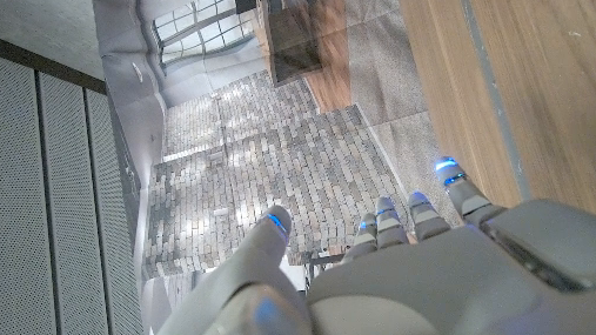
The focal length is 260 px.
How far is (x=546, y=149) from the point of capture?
0.564 ft

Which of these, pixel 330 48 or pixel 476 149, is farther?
pixel 330 48

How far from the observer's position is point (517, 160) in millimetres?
211

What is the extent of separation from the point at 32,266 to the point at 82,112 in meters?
0.744

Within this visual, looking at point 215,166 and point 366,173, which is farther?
point 215,166

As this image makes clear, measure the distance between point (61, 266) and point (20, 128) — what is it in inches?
22.95

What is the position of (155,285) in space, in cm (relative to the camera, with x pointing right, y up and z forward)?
(-37.9, -29.4, 73.7)

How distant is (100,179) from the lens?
1.514m

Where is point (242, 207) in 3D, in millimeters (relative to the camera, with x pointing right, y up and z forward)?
(-133, -92, 660)

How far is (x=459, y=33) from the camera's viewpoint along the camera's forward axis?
0.912ft

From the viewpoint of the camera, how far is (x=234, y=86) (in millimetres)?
684

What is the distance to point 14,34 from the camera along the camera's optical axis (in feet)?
4.299

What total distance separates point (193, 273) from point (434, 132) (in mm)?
657

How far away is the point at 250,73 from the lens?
26.28 inches

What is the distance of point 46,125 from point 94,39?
1.436ft

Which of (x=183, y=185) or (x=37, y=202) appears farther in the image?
(x=37, y=202)

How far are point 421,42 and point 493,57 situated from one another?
24.8 cm

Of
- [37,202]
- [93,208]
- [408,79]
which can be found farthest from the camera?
[93,208]

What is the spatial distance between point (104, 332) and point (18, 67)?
3.899ft

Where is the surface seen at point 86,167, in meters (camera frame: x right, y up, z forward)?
(-1.079, -0.004, 1.471)

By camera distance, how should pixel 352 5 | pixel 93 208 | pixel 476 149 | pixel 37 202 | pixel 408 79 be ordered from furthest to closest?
pixel 93 208 > pixel 37 202 > pixel 352 5 > pixel 408 79 > pixel 476 149

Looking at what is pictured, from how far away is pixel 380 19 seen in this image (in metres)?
0.573

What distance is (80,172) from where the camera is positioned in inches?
56.76
